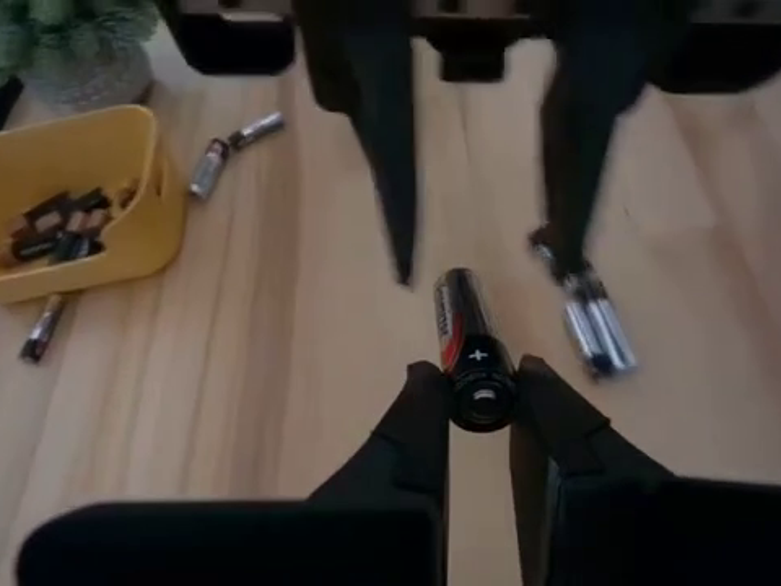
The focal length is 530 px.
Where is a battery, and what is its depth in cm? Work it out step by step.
Location: (474, 357)
Opposite edges: (441, 356), (501, 344)
Apparent span = √((501 − 441)² + (356 − 344)²) = 61 px
True span ≈ 1.2 cm
Distance = focal length × true span / apparent span = 530 × 1.2 / 61 = 10.4 cm
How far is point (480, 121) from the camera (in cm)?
36.3
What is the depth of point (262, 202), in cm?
35.5
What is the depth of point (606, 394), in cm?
25.4
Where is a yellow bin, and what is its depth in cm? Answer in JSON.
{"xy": [98, 148], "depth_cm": 35.0}
